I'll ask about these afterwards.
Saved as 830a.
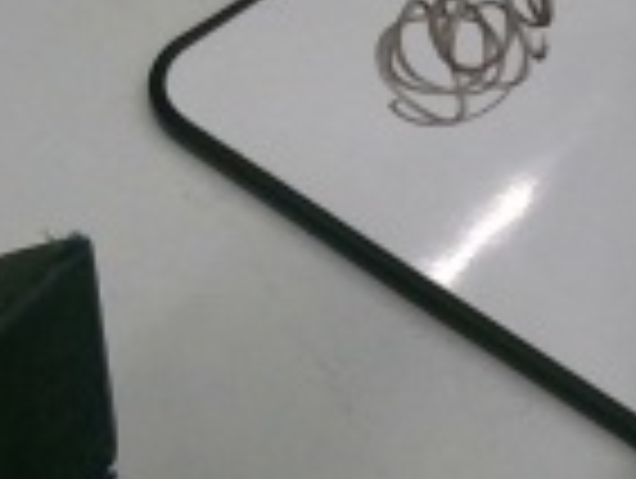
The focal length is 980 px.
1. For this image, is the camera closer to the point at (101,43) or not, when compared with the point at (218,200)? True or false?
False
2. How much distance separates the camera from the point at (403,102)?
20.9 cm
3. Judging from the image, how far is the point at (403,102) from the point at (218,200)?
4.5 cm
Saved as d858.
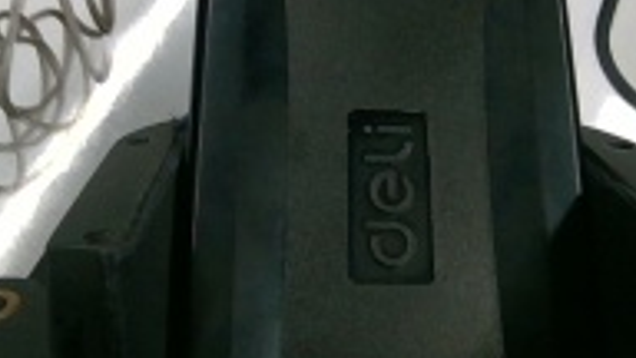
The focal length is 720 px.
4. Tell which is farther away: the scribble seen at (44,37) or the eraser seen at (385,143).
The scribble
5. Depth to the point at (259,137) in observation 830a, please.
20.4 cm
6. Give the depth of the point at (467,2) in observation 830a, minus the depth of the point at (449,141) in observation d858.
14.9 cm
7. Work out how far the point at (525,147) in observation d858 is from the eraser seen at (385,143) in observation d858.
1.6 cm
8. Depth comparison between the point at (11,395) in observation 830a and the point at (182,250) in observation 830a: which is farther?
The point at (182,250) in observation 830a
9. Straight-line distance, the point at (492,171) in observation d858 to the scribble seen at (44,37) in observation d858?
11.6 cm
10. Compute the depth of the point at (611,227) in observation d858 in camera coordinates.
7.6 cm
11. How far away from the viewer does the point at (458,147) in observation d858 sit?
8.0 cm
